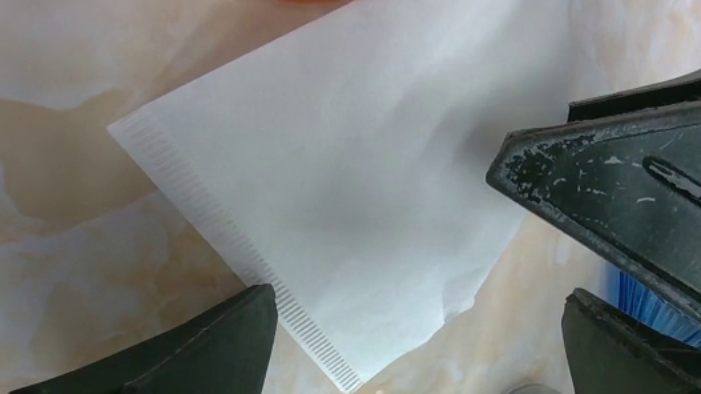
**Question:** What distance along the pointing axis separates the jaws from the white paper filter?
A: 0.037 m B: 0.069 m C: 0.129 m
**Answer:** A: 0.037 m

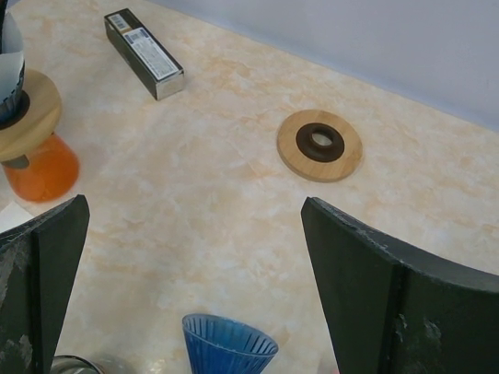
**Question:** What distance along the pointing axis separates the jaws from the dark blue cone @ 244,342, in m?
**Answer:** 0.011 m

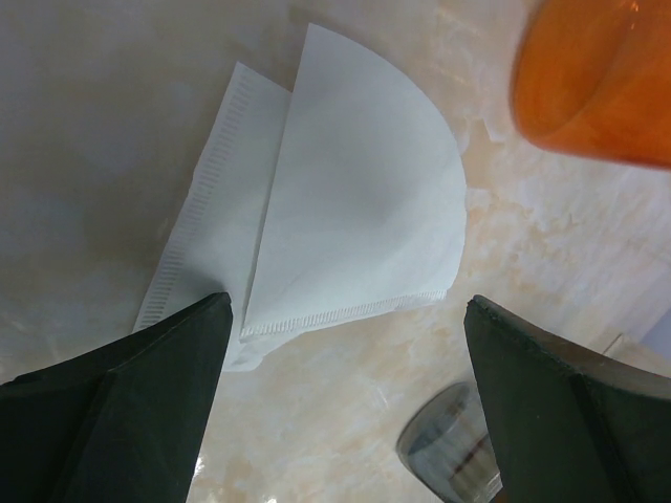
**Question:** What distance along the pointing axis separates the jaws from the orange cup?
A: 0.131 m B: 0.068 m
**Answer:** B: 0.068 m

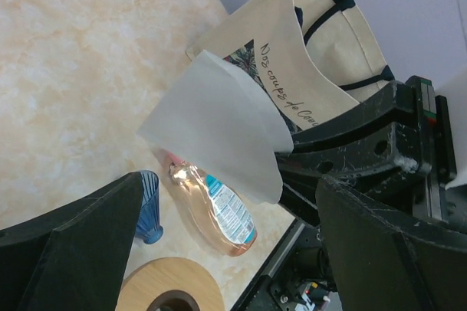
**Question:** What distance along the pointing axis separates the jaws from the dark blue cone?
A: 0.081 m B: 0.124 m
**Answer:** A: 0.081 m

